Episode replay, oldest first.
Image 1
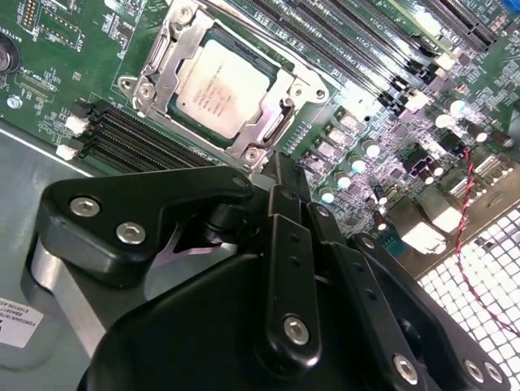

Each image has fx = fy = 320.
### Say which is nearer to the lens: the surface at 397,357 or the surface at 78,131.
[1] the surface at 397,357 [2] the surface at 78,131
1

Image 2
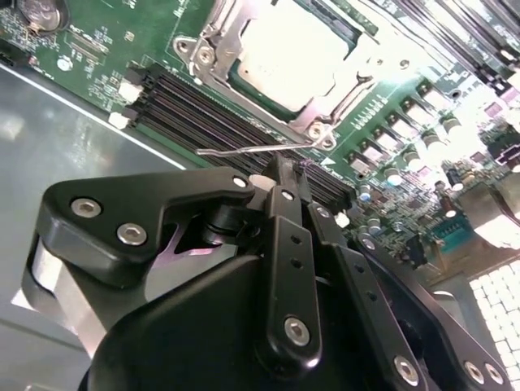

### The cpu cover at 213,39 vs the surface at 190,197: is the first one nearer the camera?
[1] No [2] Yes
1

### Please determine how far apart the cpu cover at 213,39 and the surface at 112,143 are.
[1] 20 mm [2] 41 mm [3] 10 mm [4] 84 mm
4

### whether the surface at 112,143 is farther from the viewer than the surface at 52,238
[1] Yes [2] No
1

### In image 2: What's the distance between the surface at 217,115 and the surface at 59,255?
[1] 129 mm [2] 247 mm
1

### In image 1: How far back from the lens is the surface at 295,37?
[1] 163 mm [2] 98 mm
1

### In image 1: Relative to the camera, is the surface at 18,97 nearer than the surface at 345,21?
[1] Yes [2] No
2

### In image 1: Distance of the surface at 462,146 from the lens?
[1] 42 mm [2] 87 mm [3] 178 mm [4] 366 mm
3

